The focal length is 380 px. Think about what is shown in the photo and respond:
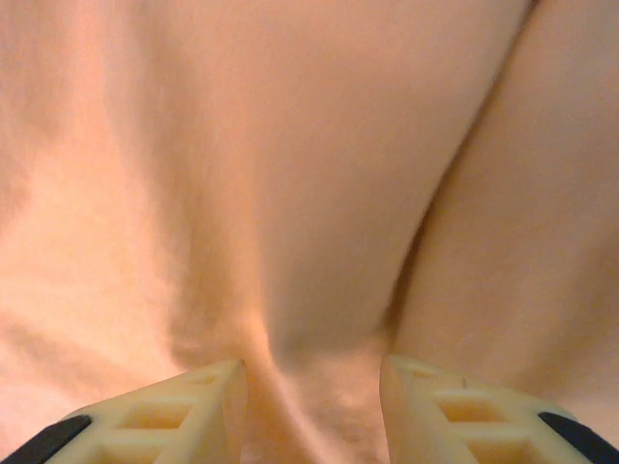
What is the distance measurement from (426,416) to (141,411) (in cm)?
5.1

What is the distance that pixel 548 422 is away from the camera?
60mm

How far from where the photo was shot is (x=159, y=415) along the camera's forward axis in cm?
7.2

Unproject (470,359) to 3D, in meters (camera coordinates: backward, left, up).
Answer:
(-0.098, -0.042, -0.033)

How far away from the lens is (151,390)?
0.074 meters

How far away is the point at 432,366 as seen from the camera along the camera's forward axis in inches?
3.24

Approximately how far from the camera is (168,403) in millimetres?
71

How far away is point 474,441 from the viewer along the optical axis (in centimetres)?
5.8

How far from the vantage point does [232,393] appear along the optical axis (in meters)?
0.079

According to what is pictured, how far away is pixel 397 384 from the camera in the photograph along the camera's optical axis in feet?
0.253

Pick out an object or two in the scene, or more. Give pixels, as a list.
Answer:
- cloth (319,242)

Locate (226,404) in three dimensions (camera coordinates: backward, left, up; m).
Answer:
(-0.074, 0.017, -0.034)
